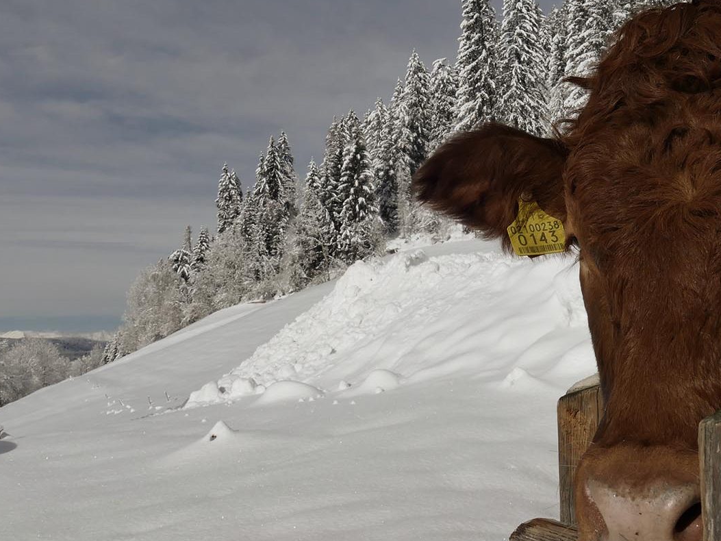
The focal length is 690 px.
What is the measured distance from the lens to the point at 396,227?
54987mm

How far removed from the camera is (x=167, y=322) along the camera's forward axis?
62418 mm

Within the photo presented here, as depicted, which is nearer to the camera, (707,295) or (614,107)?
(707,295)

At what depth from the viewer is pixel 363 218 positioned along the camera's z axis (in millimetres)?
45494

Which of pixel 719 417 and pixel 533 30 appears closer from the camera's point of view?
pixel 719 417

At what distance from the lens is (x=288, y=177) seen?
5956cm

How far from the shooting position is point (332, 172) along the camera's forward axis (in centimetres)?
4822

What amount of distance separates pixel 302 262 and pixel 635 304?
45140mm

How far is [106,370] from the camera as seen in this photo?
19.5m

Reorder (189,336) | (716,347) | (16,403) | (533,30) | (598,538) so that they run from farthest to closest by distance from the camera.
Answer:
(533,30) > (189,336) > (16,403) > (716,347) > (598,538)

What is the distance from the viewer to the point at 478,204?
2.69 metres

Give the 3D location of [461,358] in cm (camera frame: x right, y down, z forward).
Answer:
(113, 98, 761)

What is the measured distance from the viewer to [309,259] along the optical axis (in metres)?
46.3

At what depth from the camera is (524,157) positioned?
238cm

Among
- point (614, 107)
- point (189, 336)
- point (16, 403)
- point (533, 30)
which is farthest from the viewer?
point (533, 30)

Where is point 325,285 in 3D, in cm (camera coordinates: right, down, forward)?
(-133, 61, 2785)

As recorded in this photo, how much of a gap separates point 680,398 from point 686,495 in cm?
32

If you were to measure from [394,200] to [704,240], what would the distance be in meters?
53.0

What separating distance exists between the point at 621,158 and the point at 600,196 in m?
0.12

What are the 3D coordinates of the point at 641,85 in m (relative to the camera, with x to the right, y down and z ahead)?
(0.76, -0.50, 1.78)

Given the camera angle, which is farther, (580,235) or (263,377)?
(263,377)

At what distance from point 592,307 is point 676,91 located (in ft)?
2.07

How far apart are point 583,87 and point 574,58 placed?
34.6 m
